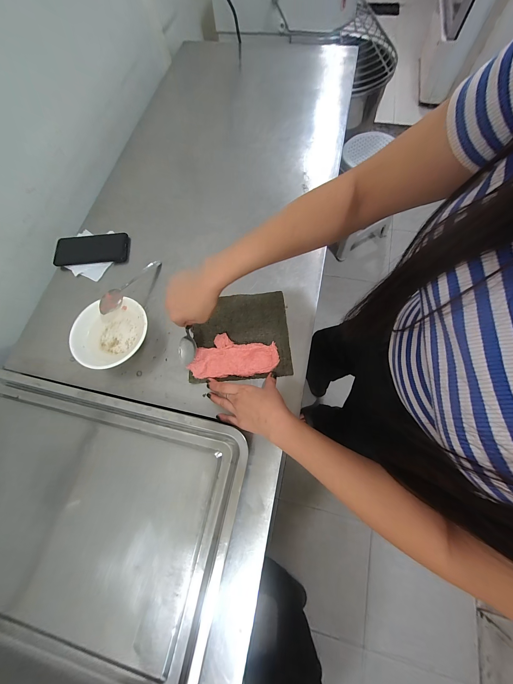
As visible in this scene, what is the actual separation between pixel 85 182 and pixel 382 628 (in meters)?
1.907

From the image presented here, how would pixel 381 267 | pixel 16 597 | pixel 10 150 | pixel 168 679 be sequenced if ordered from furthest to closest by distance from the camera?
pixel 381 267, pixel 10 150, pixel 16 597, pixel 168 679

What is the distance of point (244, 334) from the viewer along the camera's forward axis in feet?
1.601

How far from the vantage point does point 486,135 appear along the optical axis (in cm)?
17.6

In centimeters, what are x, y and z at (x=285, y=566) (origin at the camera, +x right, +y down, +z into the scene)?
(11.6, 91.1, 98.9)

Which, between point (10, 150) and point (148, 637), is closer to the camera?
point (148, 637)

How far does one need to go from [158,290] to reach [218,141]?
0.445m

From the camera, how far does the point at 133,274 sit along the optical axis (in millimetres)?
567

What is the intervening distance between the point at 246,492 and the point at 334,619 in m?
1.038

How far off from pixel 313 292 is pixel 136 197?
52.1 centimetres

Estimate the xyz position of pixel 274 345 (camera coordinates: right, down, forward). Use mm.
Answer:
(34, 6, 457)

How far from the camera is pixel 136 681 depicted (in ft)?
1.085

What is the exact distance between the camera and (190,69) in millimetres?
817

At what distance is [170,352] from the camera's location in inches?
19.28

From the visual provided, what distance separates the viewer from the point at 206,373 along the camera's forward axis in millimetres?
461

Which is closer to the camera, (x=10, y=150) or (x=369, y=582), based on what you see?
(x=10, y=150)

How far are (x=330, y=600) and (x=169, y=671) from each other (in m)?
0.951

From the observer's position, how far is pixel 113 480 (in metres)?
0.434

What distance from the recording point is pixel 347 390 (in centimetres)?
118.3

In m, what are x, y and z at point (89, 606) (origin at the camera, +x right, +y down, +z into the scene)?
(-0.247, 0.392, 0.362)

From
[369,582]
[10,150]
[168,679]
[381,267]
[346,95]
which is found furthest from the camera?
[381,267]

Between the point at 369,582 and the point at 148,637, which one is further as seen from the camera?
the point at 369,582

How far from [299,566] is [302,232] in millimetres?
1272
